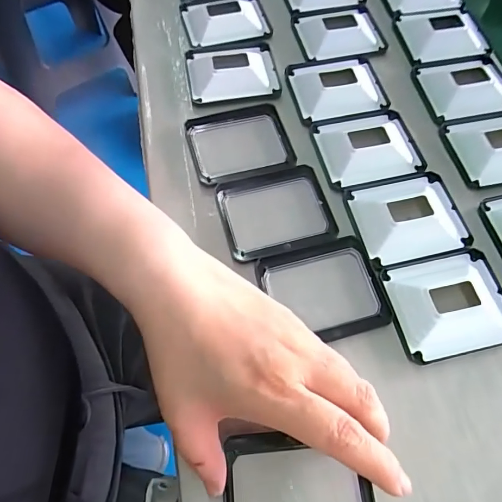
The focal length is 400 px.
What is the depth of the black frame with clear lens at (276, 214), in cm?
30.8
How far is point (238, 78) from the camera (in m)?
0.357
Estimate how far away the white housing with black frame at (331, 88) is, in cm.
35.9
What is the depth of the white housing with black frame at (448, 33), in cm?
39.0
